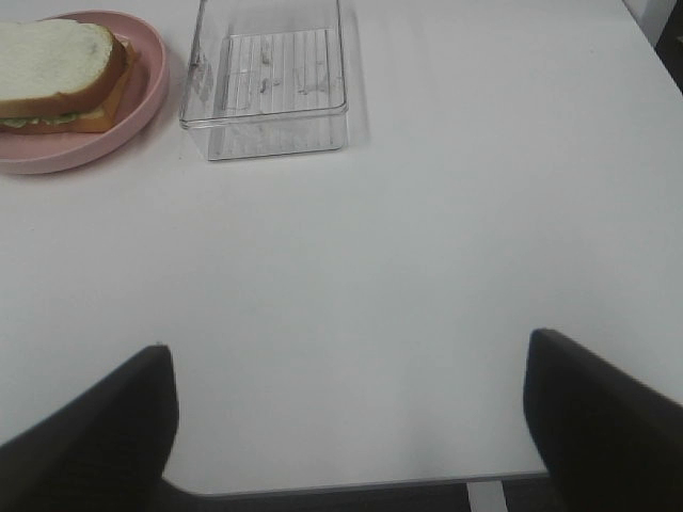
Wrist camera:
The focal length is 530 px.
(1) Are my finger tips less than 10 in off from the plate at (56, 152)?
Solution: Nope
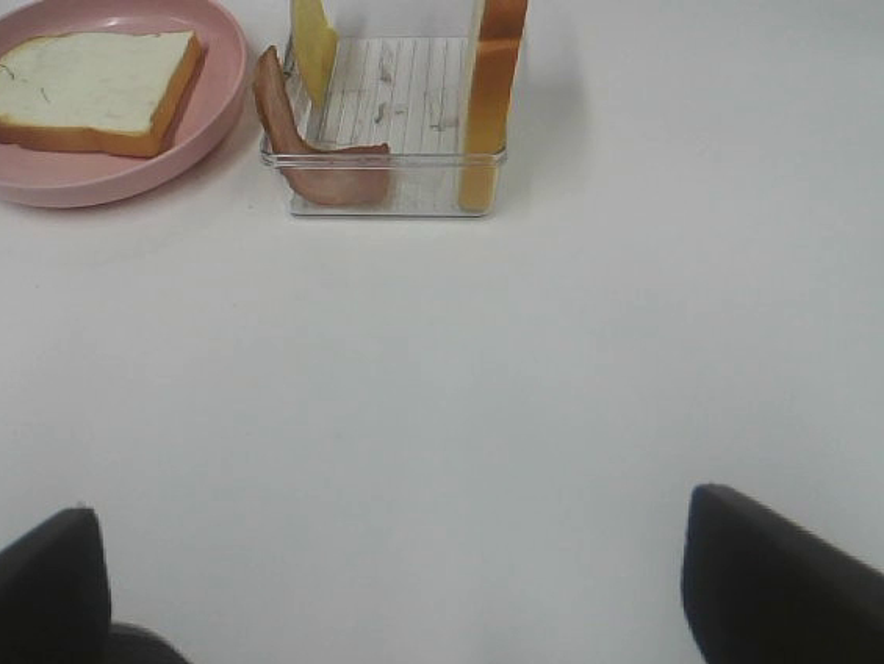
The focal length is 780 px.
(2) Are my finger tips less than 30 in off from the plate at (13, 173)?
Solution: Yep
